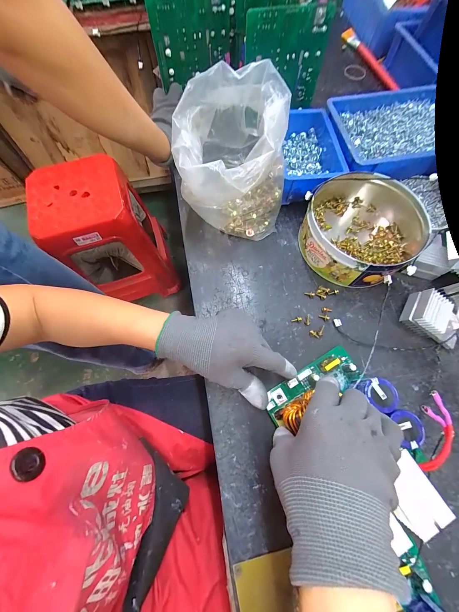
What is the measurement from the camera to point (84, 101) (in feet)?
0.880

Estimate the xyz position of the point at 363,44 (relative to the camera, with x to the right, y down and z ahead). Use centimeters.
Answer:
(29.2, -56.7, 52.0)

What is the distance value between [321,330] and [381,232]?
18.5 cm

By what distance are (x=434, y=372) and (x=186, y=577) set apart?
16.75 inches

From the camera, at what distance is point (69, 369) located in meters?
1.118

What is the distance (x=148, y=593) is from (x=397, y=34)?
3.369 feet

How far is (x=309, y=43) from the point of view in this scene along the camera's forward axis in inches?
13.78

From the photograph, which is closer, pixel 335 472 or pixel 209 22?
pixel 335 472

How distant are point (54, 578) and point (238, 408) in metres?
0.190

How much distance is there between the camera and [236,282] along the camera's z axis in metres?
0.343

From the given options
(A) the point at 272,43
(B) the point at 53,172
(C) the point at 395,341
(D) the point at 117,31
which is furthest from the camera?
(B) the point at 53,172

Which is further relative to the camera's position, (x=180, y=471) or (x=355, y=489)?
(x=180, y=471)

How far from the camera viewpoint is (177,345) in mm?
256

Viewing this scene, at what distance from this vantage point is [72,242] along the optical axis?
2.438 feet

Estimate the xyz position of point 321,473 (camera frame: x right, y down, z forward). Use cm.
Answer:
(6.2, 11.4, 16.3)

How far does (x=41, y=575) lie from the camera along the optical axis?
16.4cm

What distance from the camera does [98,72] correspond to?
26.2 cm

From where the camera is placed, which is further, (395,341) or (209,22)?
(209,22)

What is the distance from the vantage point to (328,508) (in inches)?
6.01

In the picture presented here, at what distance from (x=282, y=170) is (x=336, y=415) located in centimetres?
30.6

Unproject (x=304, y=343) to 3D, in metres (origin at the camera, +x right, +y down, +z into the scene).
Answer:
(0.097, 0.049, 0.311)

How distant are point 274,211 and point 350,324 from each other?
0.198 metres

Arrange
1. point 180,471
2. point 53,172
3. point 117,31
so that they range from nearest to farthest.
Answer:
point 180,471
point 117,31
point 53,172
